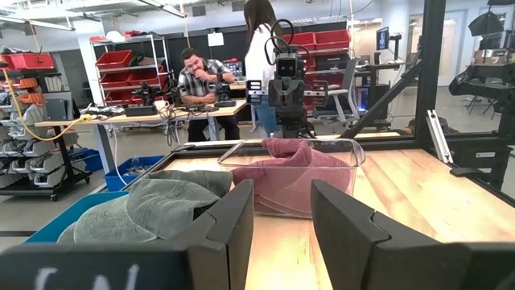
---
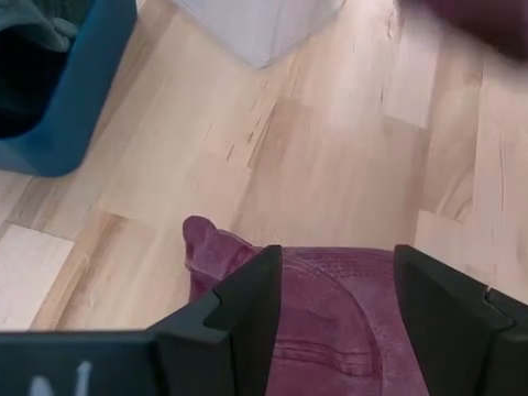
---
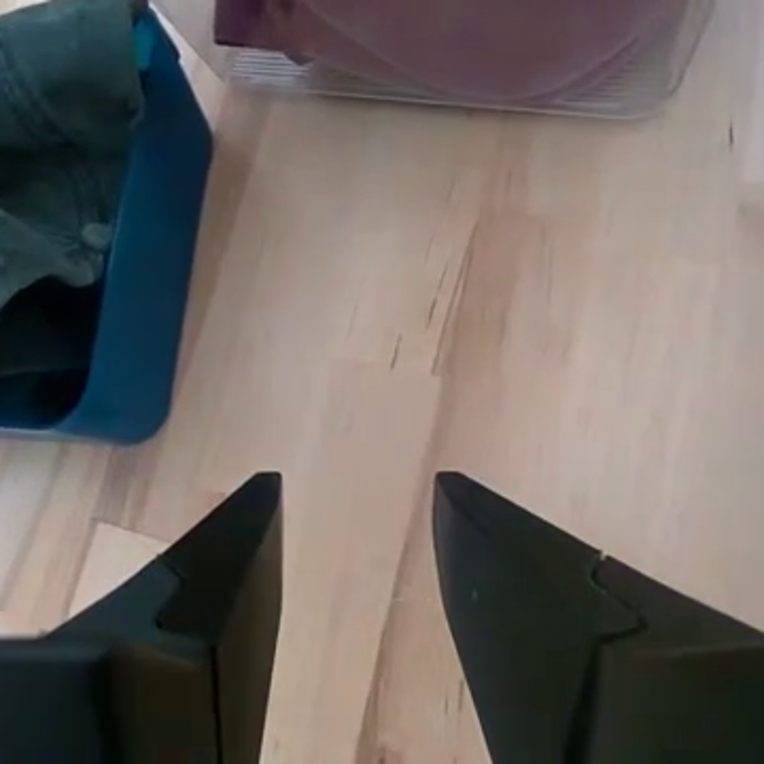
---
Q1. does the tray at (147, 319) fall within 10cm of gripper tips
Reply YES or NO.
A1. NO

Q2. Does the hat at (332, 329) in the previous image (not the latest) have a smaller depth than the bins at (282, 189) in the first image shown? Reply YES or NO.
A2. YES

